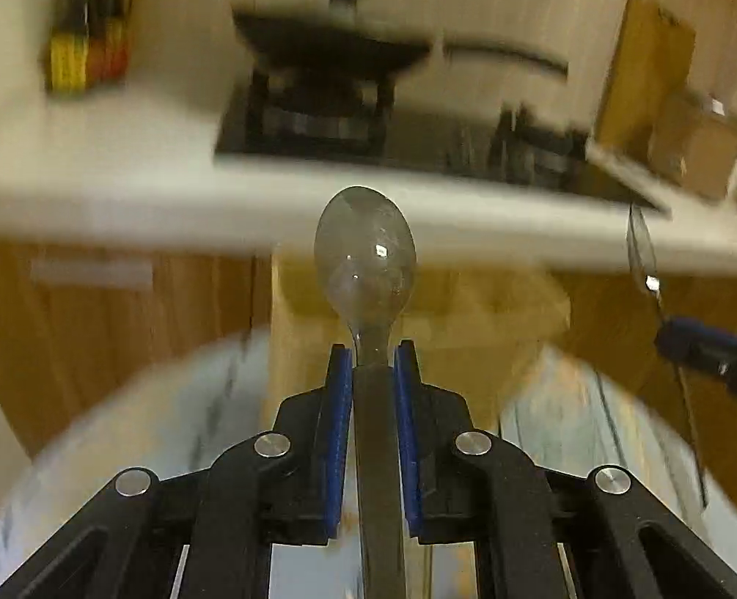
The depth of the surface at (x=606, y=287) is 60.2 centimeters.
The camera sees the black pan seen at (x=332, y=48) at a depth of 50.8 centimeters.
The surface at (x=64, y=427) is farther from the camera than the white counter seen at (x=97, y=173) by 16.6 centimeters.
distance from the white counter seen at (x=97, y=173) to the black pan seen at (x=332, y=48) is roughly 32.7 centimeters
